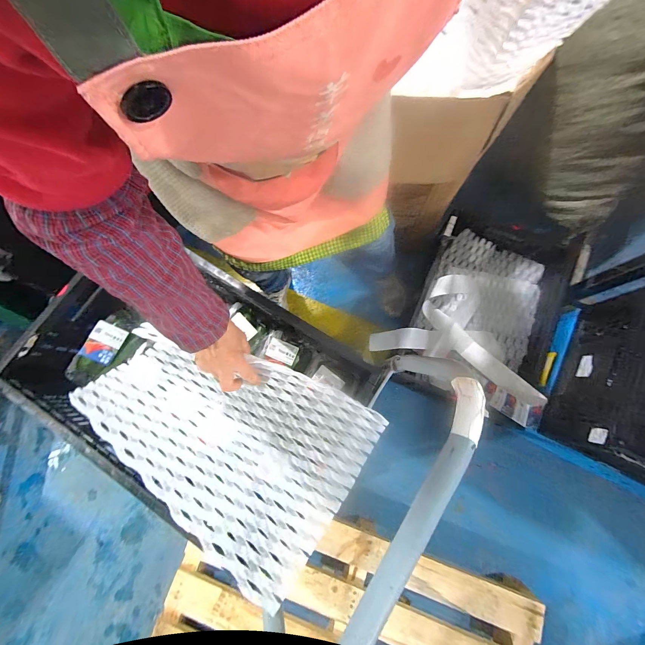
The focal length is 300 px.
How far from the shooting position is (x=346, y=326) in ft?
3.71

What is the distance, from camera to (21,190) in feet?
0.81

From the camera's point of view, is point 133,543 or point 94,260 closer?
point 94,260

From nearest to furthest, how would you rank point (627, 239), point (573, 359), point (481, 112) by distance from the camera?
point (481, 112) → point (573, 359) → point (627, 239)

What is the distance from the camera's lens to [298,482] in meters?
0.48

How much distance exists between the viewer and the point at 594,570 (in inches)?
36.90

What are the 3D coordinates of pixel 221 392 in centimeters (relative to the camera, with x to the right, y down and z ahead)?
(-19.4, 13.5, 58.3)

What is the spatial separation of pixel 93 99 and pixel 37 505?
4.735 feet

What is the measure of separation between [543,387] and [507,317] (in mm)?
232

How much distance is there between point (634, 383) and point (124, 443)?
100.7 centimetres

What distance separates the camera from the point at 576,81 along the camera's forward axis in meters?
0.76

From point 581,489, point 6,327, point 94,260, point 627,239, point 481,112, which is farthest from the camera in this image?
point 627,239

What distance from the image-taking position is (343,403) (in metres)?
0.50

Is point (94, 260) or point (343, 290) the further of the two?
point (343, 290)

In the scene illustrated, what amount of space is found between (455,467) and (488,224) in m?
0.97

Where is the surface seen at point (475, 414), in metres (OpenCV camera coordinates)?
(0.164, 0.099, 0.325)

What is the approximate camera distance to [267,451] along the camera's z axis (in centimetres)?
51.0

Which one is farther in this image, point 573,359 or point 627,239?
point 627,239

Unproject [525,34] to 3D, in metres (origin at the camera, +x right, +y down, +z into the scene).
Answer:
(0.389, -0.552, 0.580)

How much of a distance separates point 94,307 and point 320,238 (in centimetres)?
51.5

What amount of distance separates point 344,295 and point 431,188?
0.47 metres

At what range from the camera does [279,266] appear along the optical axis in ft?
2.41

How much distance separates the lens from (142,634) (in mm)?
945
